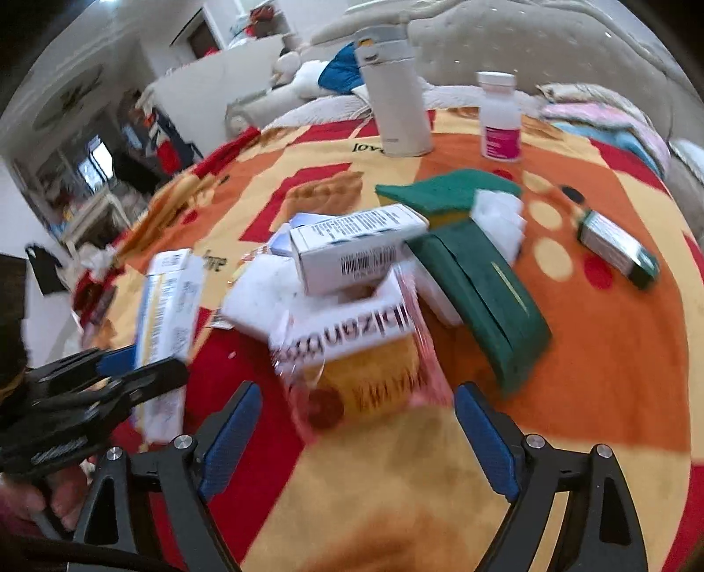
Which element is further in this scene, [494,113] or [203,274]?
[494,113]

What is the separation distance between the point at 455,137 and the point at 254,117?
149.2 centimetres

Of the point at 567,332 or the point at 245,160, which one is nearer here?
the point at 567,332

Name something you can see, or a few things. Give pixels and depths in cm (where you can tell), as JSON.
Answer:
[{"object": "small dark box", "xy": [616, 244]}, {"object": "green pouch", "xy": [479, 286], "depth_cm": 11.8}, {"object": "crumpled clear snack wrapper", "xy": [364, 365]}, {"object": "small white carton", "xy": [347, 251], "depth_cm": 13.0}]

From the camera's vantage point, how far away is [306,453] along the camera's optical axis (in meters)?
0.129

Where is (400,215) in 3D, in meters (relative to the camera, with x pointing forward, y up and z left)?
(0.143, 0.054, -0.025)

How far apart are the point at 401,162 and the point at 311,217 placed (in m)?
0.140

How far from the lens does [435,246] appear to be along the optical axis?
12.5 centimetres

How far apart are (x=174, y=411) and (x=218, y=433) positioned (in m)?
0.083

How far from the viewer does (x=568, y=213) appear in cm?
16.7

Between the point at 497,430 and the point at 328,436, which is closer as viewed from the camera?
the point at 497,430

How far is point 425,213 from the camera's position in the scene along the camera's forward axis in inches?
5.69

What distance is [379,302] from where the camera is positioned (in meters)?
0.118

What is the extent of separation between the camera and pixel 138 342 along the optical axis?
0.136m

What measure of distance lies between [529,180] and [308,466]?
29.9 centimetres

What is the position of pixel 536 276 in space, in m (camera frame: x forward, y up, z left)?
(0.149, 0.024, -0.120)

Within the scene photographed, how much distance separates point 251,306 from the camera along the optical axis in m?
0.164

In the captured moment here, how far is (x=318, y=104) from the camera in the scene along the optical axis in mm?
1132
